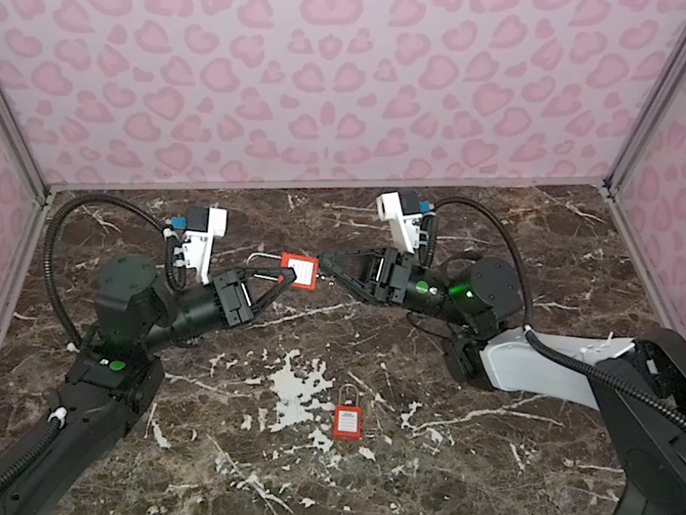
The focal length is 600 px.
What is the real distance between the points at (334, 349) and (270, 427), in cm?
16.7
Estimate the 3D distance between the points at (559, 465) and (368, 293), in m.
0.431
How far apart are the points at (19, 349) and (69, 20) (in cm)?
54.8
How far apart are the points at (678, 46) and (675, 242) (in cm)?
34.4
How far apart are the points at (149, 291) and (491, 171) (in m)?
0.879
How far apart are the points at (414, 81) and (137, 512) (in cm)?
83.0
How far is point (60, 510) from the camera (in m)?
0.837
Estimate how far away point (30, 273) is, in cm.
110.1
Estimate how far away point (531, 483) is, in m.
0.852
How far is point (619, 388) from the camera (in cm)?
49.9
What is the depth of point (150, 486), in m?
0.858
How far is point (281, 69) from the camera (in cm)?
107.1
